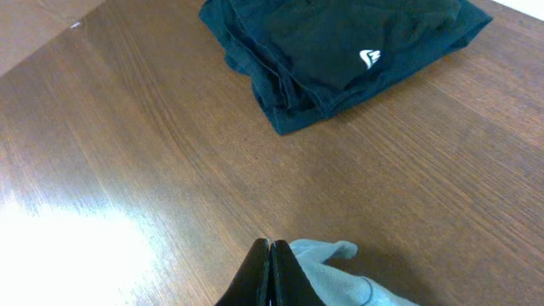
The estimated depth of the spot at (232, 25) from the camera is 389 millimeters.
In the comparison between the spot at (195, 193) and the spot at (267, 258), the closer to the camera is the spot at (267, 258).
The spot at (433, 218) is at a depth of 262 millimeters.
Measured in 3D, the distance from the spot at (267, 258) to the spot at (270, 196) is 224 millimeters.
